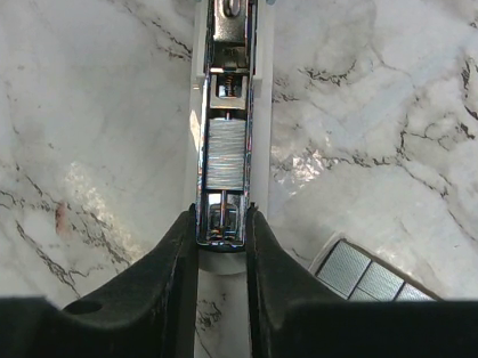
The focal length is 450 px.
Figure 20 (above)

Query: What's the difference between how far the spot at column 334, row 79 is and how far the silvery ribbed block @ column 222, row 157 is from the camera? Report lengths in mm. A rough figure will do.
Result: 26 mm.
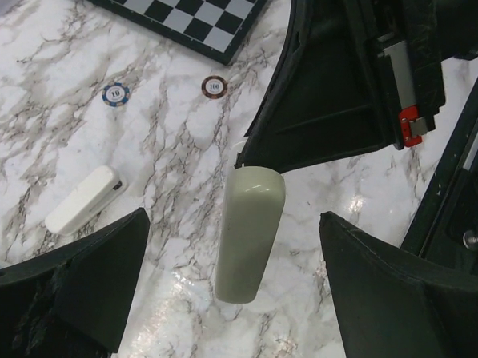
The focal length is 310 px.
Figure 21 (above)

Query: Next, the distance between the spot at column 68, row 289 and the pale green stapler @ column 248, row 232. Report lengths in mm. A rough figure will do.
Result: 96 mm.
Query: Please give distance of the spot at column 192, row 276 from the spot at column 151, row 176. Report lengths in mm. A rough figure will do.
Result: 147 mm.
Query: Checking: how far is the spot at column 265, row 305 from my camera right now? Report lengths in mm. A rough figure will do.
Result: 399 mm.
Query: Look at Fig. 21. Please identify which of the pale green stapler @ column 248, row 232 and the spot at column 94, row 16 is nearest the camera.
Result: The pale green stapler @ column 248, row 232.
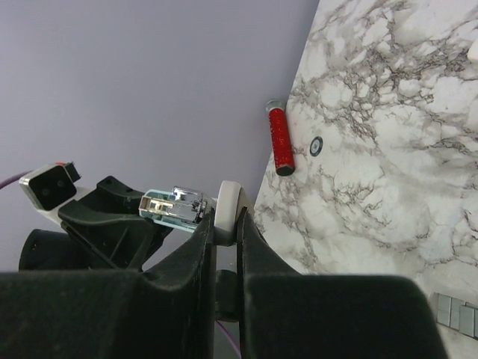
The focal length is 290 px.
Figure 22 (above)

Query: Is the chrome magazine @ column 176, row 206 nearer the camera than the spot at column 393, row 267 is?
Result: Yep.
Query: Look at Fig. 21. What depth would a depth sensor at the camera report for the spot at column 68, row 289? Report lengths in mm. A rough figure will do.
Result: 84 mm.
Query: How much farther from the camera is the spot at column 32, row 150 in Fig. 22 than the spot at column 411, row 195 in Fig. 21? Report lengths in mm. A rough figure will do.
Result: 231 mm.
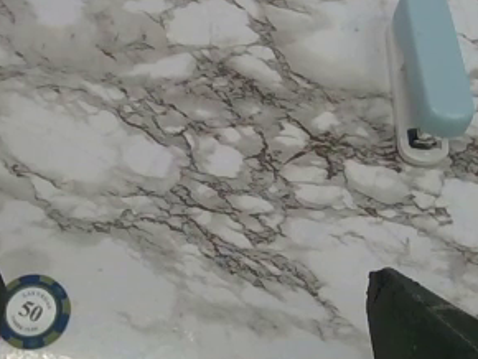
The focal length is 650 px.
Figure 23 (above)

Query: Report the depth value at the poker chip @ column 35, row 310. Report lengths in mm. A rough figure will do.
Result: 334 mm.
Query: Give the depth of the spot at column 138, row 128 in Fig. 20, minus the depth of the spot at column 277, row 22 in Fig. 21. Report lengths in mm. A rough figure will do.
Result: -350 mm.
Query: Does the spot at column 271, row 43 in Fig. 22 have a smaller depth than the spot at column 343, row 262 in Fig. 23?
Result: Nope.
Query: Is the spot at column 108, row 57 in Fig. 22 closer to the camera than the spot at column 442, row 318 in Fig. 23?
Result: Nope.
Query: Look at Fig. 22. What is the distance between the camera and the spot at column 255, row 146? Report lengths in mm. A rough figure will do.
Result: 796 mm.
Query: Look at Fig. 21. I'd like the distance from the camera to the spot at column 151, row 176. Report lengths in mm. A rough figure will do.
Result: 439 mm.
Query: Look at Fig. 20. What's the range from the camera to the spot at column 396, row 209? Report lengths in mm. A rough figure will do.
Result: 159 mm.
